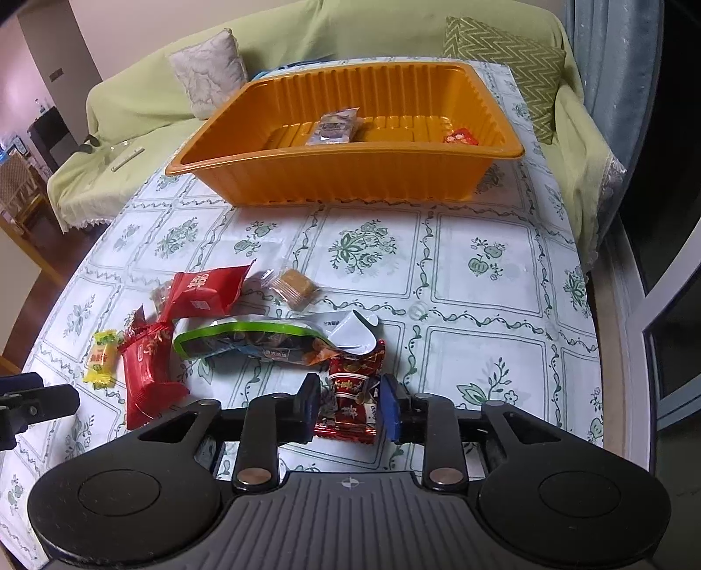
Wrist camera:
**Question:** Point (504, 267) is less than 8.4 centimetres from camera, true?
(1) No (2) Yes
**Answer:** (1)

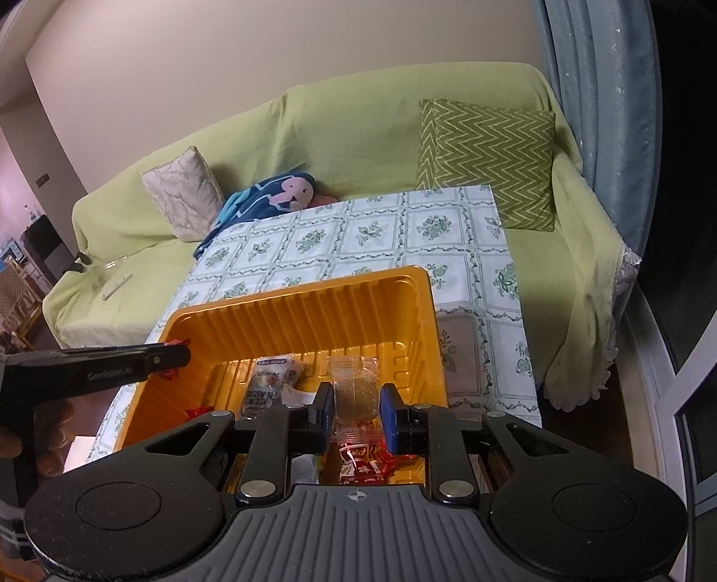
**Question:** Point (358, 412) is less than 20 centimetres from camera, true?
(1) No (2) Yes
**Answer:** (2)

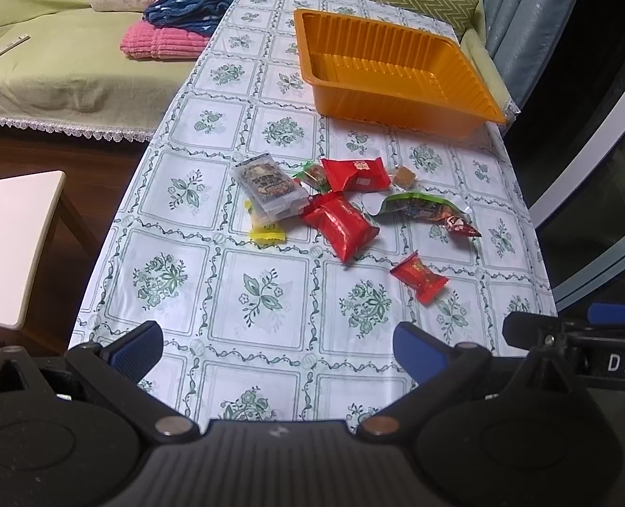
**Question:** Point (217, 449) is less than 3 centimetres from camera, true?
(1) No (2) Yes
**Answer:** (1)

